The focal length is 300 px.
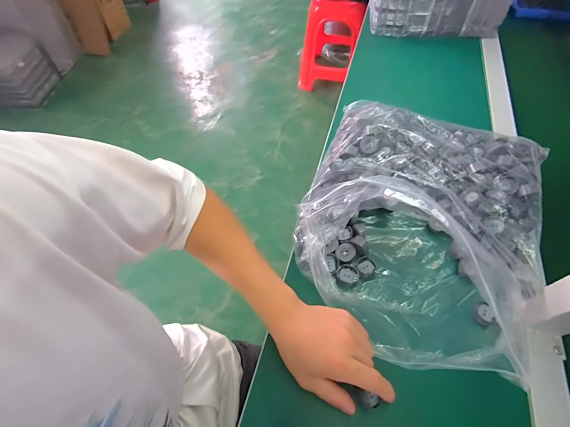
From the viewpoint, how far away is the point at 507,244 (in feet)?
1.277

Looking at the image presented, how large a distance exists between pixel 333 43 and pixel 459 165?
65.68 inches

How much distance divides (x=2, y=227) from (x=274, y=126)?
146.9 centimetres

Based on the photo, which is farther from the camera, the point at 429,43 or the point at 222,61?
the point at 222,61

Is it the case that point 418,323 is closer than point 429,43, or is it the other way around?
point 418,323

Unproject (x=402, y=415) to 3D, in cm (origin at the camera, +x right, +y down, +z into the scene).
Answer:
(17.0, 29.3, 43.0)

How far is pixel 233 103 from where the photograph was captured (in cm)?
165.7

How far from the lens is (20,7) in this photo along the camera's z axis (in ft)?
4.974

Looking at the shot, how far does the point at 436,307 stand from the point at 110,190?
377 mm

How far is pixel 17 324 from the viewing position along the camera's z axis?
0.166 metres

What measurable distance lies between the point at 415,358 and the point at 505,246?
0.197 m

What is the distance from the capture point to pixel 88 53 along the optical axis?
75.14 inches

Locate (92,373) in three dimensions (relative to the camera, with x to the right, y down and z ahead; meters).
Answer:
(-0.137, 0.114, 0.212)

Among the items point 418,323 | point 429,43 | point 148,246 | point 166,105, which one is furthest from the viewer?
point 166,105

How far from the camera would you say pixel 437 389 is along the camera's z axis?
42.1 cm

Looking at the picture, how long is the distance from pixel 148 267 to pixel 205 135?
762 millimetres

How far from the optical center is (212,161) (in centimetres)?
146.2

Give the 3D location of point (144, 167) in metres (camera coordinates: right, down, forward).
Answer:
(-0.136, -0.045, 0.289)

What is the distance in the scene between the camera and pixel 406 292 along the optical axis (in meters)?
0.388

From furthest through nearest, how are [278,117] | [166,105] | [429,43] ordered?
1. [166,105]
2. [278,117]
3. [429,43]

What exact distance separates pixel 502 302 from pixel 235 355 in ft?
1.251

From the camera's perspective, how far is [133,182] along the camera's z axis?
0.282 meters

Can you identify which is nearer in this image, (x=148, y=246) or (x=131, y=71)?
(x=148, y=246)
